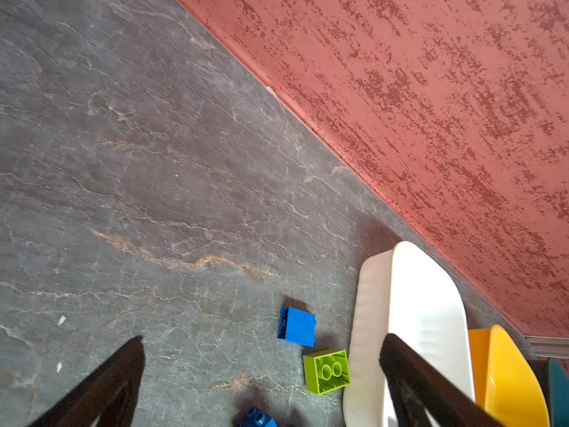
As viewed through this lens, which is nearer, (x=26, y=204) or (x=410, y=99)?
(x=26, y=204)

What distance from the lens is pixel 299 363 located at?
0.885ft

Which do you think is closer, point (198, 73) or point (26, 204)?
point (26, 204)

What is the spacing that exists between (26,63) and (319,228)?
36.0 centimetres

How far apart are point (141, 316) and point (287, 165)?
0.251 m

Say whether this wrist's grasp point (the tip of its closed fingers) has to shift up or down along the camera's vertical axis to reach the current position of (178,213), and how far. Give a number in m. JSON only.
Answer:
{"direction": "up", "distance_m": 0.050}

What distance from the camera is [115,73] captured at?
0.809 feet

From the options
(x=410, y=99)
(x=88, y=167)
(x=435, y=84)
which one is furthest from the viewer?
(x=410, y=99)

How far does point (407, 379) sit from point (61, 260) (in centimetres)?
23.6

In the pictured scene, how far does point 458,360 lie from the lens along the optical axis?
13.64 inches

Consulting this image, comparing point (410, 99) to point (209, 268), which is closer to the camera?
point (209, 268)

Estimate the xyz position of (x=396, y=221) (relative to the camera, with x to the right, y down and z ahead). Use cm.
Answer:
(20.9, 1.5, 47.7)

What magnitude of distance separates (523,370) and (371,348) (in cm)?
35.9

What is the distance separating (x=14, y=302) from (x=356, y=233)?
0.393 m

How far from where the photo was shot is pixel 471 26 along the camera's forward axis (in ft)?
0.937

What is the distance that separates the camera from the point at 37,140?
18.8cm

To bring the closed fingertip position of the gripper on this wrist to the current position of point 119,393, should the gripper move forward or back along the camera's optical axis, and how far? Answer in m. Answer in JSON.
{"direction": "back", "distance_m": 0.019}

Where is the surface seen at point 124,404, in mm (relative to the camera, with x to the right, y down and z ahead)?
(-55, 61, 77)

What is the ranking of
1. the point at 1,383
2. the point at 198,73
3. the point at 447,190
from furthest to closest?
the point at 447,190
the point at 198,73
the point at 1,383

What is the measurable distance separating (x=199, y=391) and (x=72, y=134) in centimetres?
24.6

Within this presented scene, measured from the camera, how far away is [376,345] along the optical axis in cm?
27.6

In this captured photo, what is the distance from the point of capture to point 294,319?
0.868 feet

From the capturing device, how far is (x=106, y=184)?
21.0cm

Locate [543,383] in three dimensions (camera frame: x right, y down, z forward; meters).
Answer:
(0.455, 0.280, 0.471)

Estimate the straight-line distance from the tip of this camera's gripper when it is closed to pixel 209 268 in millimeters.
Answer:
164

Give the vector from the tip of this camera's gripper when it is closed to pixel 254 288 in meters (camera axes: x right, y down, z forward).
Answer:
(-0.025, 0.028, 0.171)

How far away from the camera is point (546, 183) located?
1.263ft
